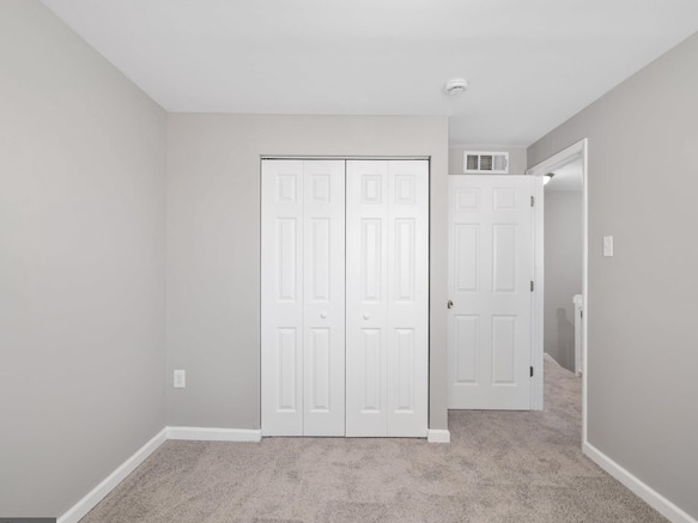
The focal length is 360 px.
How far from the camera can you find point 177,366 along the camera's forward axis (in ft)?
8.74

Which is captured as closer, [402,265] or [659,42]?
[659,42]

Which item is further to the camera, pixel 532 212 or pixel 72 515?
pixel 532 212

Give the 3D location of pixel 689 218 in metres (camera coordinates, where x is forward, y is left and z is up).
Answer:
(1.77, -1.68, 0.21)

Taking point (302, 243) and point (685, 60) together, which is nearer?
point (685, 60)

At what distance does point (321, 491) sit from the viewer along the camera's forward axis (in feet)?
6.71

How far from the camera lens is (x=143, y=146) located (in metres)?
2.36

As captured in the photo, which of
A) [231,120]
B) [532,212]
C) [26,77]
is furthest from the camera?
[532,212]

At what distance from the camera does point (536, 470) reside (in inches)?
89.6

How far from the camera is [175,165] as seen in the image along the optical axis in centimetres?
266

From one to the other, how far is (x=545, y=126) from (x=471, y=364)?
2.13 meters

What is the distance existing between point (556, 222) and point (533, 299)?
2.45 meters

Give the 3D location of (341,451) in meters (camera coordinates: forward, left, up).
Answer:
(2.49, 0.05, -1.34)

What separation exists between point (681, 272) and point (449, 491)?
5.57ft

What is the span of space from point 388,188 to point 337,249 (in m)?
0.61

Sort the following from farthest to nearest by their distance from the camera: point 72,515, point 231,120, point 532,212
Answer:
point 532,212, point 231,120, point 72,515

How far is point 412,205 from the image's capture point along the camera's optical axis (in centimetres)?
270

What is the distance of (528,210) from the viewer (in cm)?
322

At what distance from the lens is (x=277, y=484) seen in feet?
6.93

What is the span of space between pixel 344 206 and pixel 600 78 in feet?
5.86

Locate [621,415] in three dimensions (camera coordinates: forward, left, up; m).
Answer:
(2.18, -1.67, -0.94)

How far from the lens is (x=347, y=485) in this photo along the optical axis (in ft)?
6.89

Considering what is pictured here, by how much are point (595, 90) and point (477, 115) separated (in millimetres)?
737
